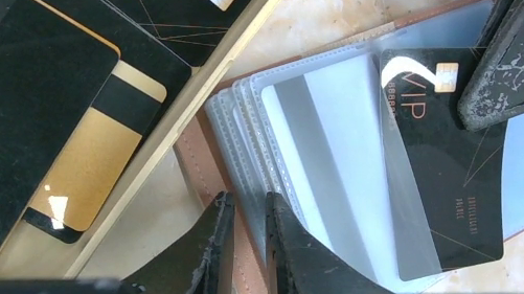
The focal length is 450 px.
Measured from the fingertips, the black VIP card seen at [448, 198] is 0.080 meters away.
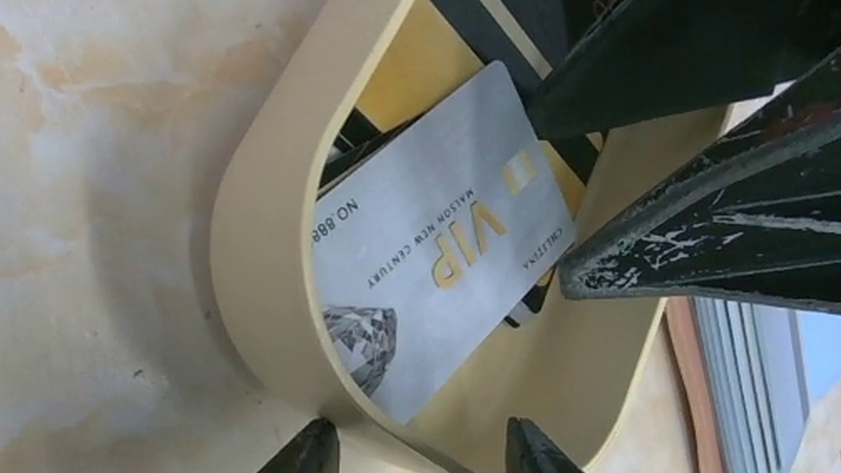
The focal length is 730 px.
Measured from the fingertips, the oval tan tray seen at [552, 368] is 0.055 meters away.
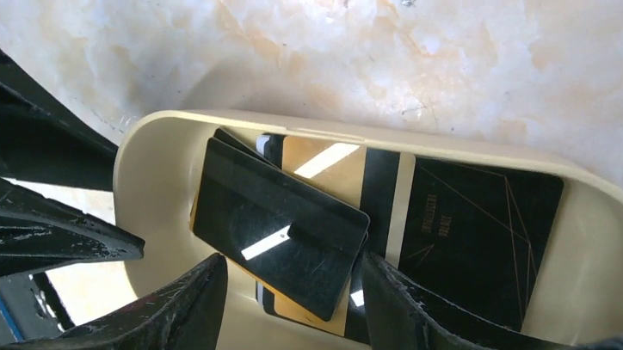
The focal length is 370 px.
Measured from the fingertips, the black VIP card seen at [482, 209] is 0.072 meters away.
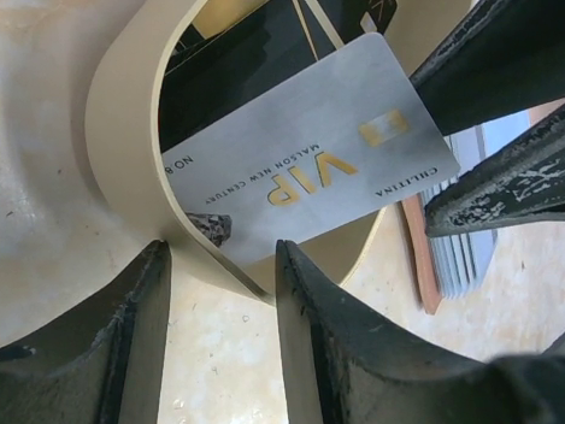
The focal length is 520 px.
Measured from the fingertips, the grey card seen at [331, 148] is 0.043 meters away.
